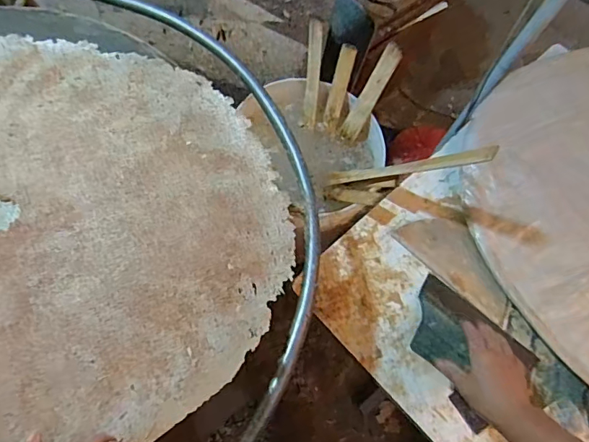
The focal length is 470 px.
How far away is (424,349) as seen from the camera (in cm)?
72.8

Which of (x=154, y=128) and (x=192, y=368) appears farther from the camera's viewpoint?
(x=154, y=128)

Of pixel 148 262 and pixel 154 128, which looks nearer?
pixel 148 262

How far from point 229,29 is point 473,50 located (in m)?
1.231

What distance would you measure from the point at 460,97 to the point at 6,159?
1576 millimetres

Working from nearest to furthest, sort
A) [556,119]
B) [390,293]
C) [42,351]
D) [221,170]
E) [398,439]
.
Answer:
[42,351]
[221,170]
[390,293]
[556,119]
[398,439]

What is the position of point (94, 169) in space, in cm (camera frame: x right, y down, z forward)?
(-24.7, -6.4, 56.9)

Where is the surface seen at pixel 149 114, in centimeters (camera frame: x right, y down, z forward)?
(-19.1, -14.0, 61.0)

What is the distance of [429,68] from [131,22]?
1.308m

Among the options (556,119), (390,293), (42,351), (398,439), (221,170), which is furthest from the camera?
(398,439)

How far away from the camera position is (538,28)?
104.0 cm

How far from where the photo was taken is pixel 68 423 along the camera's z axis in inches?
17.86

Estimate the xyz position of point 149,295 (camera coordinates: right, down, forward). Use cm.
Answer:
(-16.2, 8.3, 51.8)

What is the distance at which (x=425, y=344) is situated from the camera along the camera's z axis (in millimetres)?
732

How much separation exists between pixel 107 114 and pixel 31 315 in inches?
10.47

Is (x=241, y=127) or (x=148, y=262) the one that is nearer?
(x=148, y=262)

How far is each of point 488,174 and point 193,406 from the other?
0.639 meters

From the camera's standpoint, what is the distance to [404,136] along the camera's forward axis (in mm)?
1655

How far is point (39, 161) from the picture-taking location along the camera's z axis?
56.5 cm

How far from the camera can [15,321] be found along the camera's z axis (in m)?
0.487

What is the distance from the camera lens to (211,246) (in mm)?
550

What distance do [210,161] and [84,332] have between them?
248 millimetres

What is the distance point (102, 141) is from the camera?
23.04 inches
